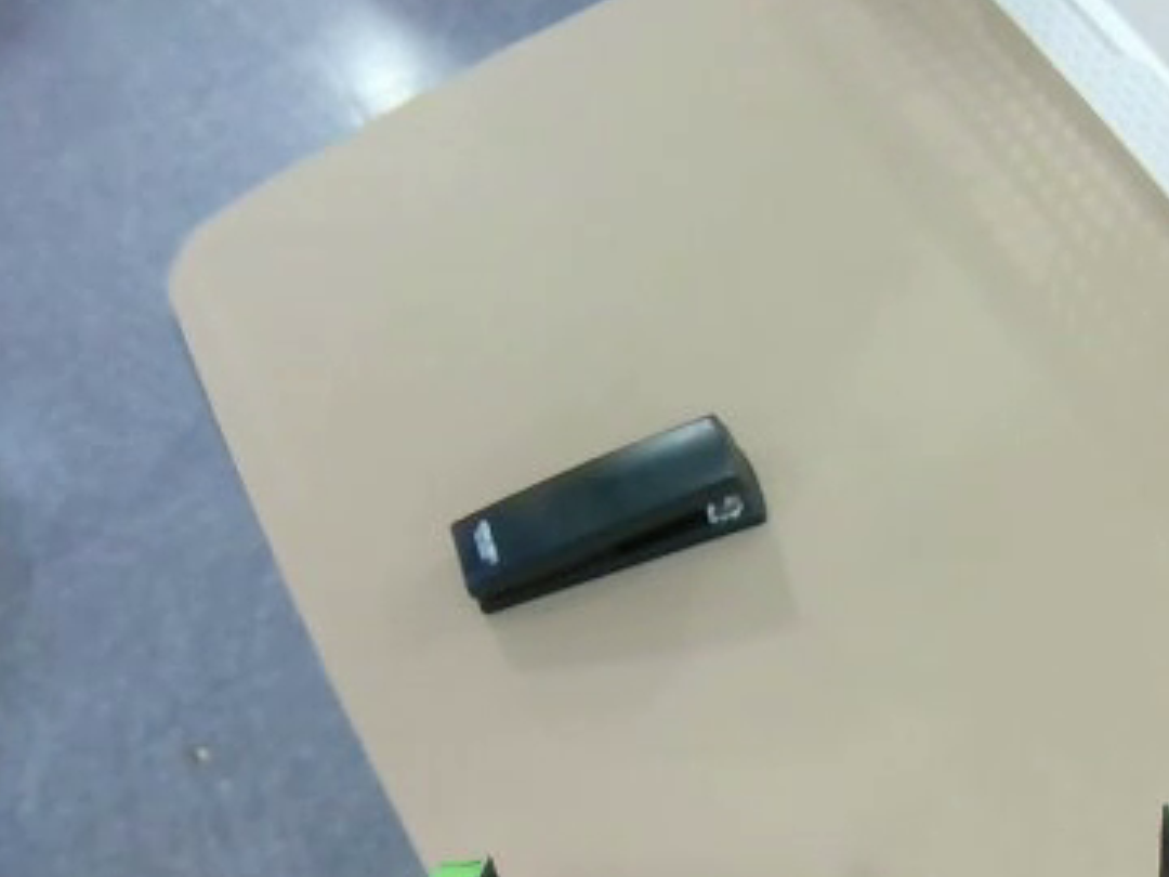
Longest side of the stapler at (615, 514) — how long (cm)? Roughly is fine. 11cm
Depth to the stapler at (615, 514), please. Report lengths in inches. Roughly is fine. 17in
